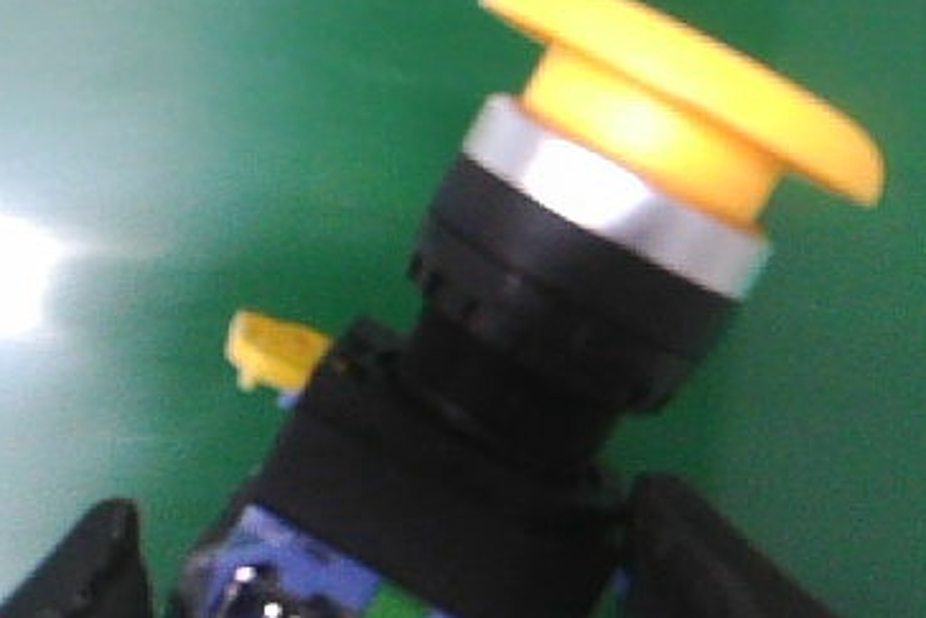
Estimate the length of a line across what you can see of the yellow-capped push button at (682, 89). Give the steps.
Actual span: about 1.2 cm
Edge pixels: (641, 173), (708, 39)
Apparent span = sqrt((708 - 641)^2 + (173 - 39)^2) = 150 px
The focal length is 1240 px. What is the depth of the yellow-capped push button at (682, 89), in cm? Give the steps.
Distance = focal length * actual span / apparent span = 1240 * 1.2 / 150 = 9.9 cm
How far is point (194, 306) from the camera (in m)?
0.196
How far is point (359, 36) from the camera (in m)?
0.202
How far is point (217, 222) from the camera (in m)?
0.197
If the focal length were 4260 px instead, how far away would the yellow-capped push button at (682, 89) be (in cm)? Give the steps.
Distance = focal length * actual span / apparent span = 4260 * 1.2 / 150 = 34.1 cm
